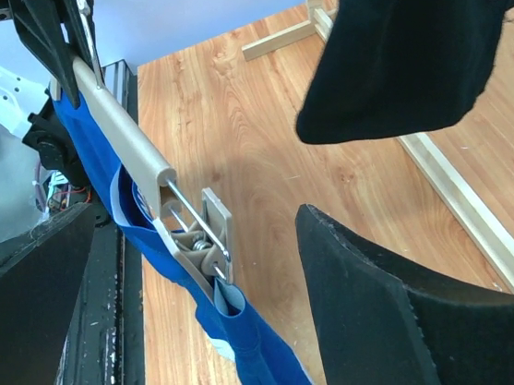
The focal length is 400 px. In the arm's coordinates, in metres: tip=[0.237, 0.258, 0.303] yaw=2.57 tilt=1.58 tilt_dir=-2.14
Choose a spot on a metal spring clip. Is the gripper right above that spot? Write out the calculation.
Metal spring clip: at (210, 231)
Where the gripper would land: (201, 224)
Gap right in the image ≈ 0.004 m
Gap up in the image ≈ -0.004 m
Image right, in the arm's axes = (cos(yaw), sin(yaw)) = (cos(2.57), sin(2.57)) = (-0.841, 0.541)
Image up, in the arm's axes = (-sin(yaw), cos(yaw)) = (-0.541, -0.841)
Move = gap right · image right + gap up · image up = 0.004 · (-0.841, 0.541) + (-0.004) · (-0.541, -0.841) = (-0.001, 0.006) m
New position = tip + move = (0.237, 0.258) + (-0.001, 0.006) = (0.236, 0.264) m
Distance to move = √((-0.001)² + 0.006²) = 0.006 m
Lined up (within 0.02 m)? 0.006 < 0.02, so yes
